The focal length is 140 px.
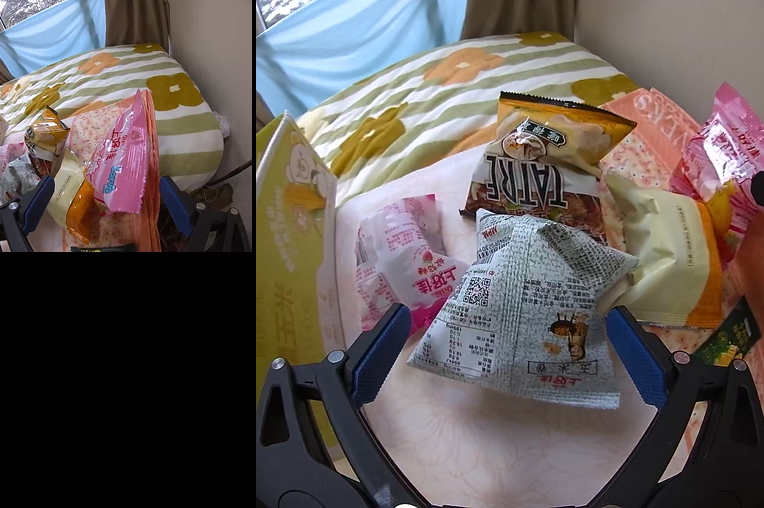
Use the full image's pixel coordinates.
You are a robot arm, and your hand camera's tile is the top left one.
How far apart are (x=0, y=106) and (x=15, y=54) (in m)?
0.654

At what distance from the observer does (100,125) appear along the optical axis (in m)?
0.272

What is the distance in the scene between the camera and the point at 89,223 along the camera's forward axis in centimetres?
14.4

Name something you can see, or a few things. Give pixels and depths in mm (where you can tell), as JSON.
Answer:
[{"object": "wall", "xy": [228, 54]}, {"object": "cream-and-orange bag", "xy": [72, 188], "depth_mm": 148}, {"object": "striped flower quilt", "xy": [116, 81], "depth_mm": 659}, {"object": "big pink bag", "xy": [121, 157], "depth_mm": 108}, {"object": "dark cable", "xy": [247, 163]}, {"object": "orange floral cloth", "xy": [150, 222], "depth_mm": 113}]

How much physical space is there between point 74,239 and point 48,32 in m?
1.479

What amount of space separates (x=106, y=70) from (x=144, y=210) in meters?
0.748

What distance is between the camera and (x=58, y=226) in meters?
0.153

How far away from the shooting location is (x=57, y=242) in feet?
0.444

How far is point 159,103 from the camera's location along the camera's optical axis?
20.78 inches

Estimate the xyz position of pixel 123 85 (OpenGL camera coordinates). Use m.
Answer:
(-0.008, 0.192, -0.629)

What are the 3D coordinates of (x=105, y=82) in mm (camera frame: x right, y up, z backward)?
(-102, 227, -673)

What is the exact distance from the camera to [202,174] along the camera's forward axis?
0.388 meters

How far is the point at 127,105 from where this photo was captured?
29.7 cm

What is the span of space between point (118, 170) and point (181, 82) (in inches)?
23.49

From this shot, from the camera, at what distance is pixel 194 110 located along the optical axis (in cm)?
46.8

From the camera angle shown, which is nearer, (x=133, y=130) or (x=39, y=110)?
(x=133, y=130)

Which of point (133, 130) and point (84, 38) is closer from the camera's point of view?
point (133, 130)

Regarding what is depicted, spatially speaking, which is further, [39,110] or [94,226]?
[39,110]
